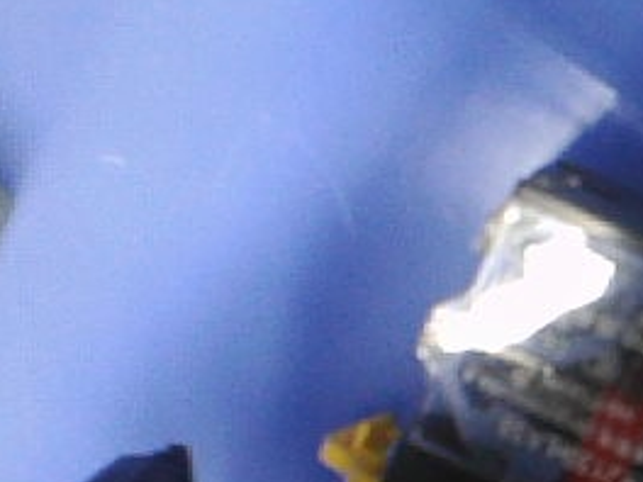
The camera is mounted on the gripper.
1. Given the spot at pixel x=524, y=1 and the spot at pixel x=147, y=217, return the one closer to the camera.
the spot at pixel x=524, y=1
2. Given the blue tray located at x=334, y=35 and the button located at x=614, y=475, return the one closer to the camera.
the button
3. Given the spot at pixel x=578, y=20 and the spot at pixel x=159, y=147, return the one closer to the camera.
the spot at pixel x=578, y=20
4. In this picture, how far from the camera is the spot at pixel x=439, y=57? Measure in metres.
0.133 meters
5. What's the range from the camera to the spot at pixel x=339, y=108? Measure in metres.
0.138 meters
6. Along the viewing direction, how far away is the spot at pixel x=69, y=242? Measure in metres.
0.153 meters
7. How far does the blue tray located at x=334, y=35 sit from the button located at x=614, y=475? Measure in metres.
0.060 meters
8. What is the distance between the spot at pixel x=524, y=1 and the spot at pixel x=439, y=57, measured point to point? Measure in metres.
0.013 meters
